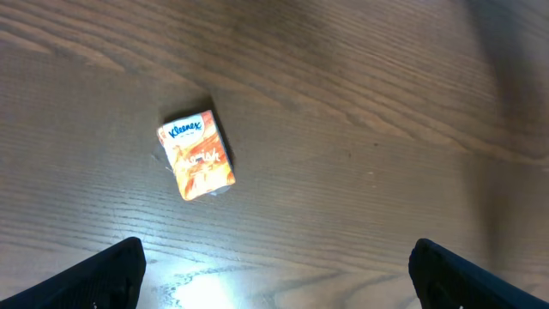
Tell me how much farther the gripper must advance to line up with the small orange tissue pack. Give it in inches. 6.6 inches
am I lined up on the small orange tissue pack to within 1.3 inches no
